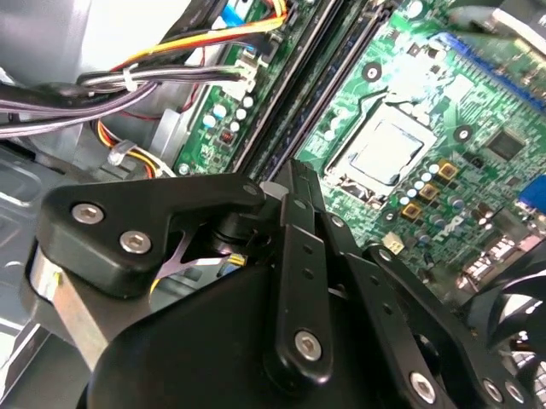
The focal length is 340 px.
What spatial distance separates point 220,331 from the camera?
0.220ft

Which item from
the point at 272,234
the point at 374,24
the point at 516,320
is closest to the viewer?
the point at 272,234

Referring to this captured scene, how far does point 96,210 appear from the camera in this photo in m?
0.076

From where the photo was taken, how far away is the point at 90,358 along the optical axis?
0.068m

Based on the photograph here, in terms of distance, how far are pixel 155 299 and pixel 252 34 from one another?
222mm

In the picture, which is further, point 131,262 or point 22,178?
point 22,178

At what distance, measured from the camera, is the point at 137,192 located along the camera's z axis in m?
0.089

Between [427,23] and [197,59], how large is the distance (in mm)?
135

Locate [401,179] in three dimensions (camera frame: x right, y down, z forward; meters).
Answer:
(0.089, -0.015, 0.232)

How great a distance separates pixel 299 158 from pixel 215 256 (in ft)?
0.452

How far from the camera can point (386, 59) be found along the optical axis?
0.653ft

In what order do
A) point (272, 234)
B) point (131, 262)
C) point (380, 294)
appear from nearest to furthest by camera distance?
point (131, 262) → point (380, 294) → point (272, 234)

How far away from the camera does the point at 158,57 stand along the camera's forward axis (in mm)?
156

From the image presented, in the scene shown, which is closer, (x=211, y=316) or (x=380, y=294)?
(x=211, y=316)

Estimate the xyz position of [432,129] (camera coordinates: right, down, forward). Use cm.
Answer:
(10.5, -4.7, 21.9)

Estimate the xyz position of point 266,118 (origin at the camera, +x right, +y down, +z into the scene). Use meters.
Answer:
(-0.003, -0.051, 0.210)

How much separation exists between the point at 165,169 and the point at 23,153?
113 mm

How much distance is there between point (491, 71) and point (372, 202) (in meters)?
0.107

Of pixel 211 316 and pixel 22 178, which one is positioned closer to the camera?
pixel 211 316

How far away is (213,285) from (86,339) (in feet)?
0.091

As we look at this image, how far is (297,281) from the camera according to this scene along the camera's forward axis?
8.0 centimetres

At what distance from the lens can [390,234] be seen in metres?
0.259

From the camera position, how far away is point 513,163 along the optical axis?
0.230 meters
